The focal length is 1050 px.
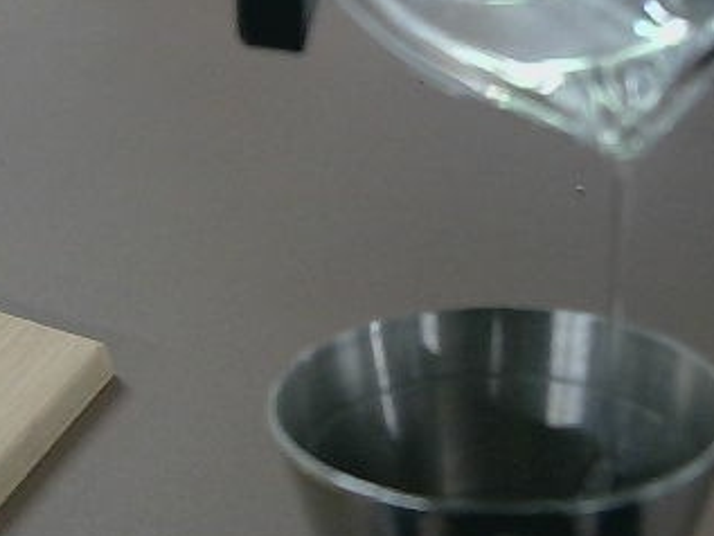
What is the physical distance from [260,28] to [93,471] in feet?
0.853

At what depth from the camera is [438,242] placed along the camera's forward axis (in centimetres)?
44.5

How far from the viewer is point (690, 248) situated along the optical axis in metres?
0.424

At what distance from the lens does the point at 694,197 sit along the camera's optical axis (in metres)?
0.449

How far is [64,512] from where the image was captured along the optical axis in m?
0.362

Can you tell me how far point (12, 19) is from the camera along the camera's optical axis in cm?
65.7

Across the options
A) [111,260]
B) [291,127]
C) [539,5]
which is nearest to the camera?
[539,5]

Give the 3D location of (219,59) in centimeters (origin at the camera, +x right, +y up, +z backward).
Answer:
(-7.8, 11.8, -58.8)

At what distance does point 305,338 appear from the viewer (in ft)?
1.347

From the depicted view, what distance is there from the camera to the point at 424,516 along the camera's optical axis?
0.311 ft

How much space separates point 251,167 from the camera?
0.503m

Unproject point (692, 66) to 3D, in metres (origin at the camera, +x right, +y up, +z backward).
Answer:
(0.042, 0.025, -0.127)

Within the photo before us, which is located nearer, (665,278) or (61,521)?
(61,521)

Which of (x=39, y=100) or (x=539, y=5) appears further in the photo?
(x=39, y=100)

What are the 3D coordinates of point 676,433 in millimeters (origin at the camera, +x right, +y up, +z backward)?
(35, -18, -116)

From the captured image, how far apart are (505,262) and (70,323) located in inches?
7.02

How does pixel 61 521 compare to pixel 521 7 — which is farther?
pixel 61 521

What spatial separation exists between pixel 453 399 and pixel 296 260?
1.042 feet

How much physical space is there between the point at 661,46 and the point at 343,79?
440 millimetres

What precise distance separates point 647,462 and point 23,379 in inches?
12.09

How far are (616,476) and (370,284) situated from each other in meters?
0.306

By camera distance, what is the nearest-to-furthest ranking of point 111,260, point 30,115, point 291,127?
1. point 111,260
2. point 291,127
3. point 30,115

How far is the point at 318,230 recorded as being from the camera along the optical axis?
1.512 feet
